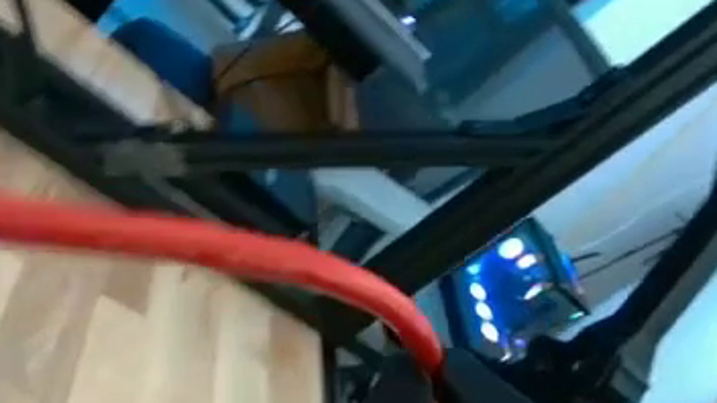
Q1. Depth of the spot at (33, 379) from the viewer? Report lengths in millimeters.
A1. 310 millimeters.

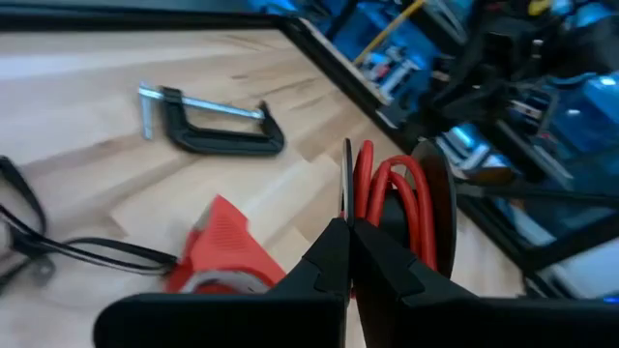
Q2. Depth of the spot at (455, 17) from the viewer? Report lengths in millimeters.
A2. 956 millimeters.

